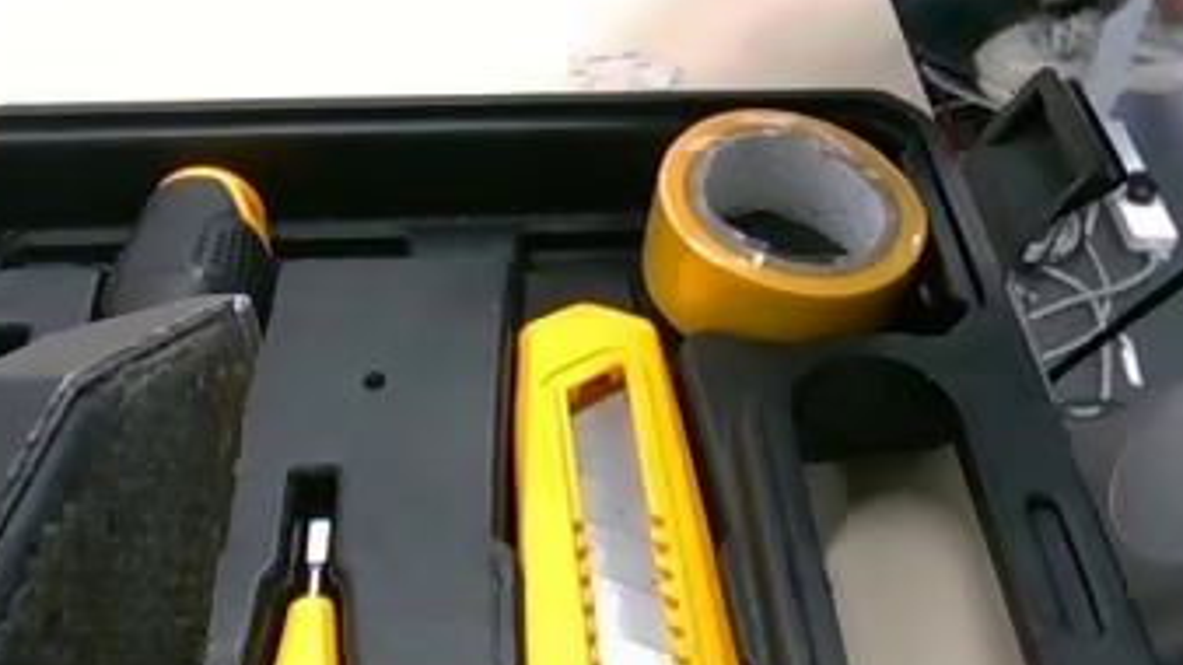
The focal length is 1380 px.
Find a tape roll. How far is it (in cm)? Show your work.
Location: (785, 229)
Endpoints: (656, 213), (920, 241)
Span in pixels = √((920 − 656)² + (241 − 213)²) = 265 px
True span ≈ 4.5 cm
Depth = focal length × true span ÷ span in pixels = 1380 × 4.5 ÷ 265 = 23.4 cm
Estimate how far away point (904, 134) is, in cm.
26.4
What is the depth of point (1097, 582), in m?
0.193
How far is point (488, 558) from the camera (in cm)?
20.1
